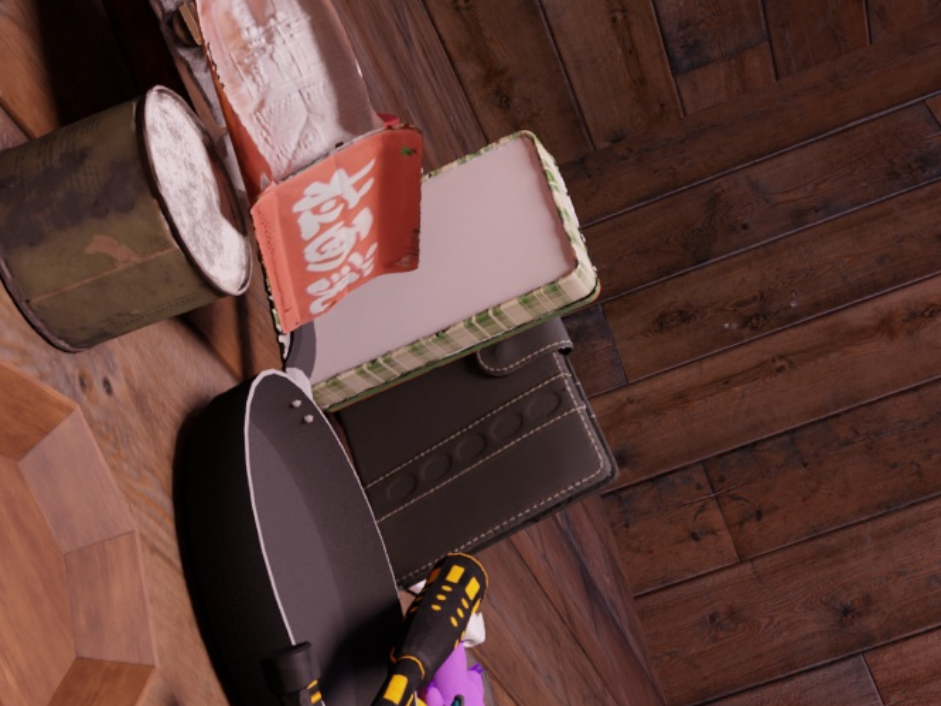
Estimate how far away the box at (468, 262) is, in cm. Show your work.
Opposite edges: (308, 375), (588, 255)
True size ≈ 19.3 cm
Apparent size = √((588 - 308)² + (375 - 255)²) = 305 px
Focal length ≈ 1300 px
Depth = focal length · true size / apparent size = 1300 · 19.3 / 305 = 82.3 cm
